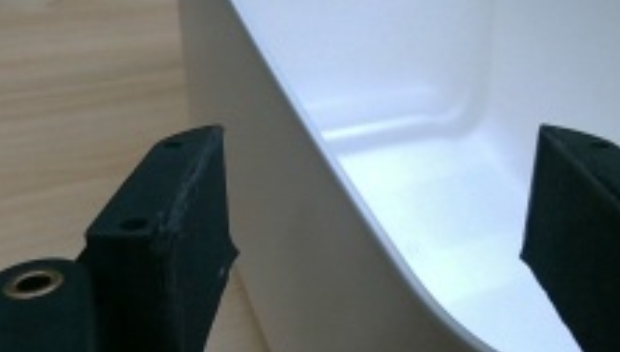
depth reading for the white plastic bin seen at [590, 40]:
28.3 cm
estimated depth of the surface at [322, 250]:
14.0 cm
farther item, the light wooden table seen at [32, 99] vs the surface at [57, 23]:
The surface at [57, 23]
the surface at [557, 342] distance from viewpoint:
26.2 cm
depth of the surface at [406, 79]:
36.1 cm
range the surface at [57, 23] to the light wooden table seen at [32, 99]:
7.7 cm
